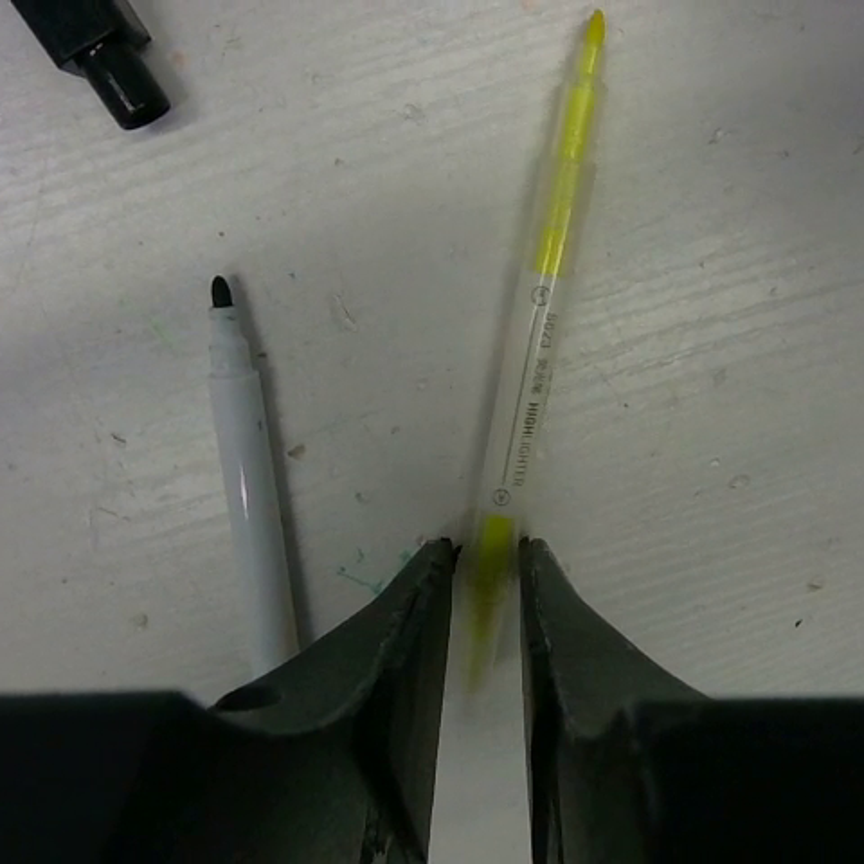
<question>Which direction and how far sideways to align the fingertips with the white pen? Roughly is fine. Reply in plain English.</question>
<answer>2 inches left or so.</answer>
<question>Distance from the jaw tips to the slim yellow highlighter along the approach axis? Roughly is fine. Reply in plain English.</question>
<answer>Something like 1 inch.</answer>
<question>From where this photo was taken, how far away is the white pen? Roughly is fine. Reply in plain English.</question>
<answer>Close to 5 inches.</answer>
